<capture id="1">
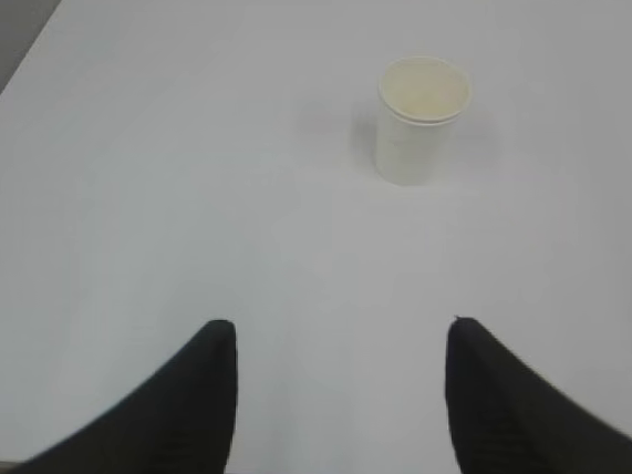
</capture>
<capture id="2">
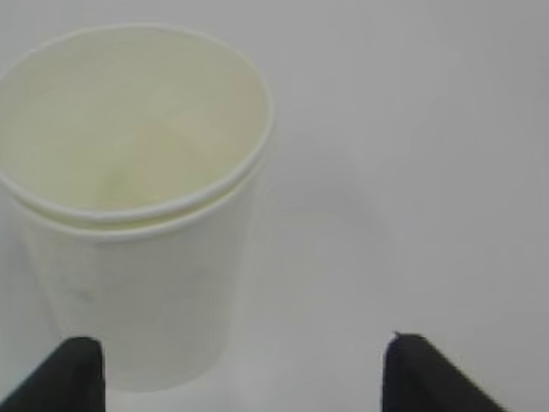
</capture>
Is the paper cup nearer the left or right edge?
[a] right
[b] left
b

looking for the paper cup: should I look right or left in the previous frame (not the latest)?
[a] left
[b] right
b

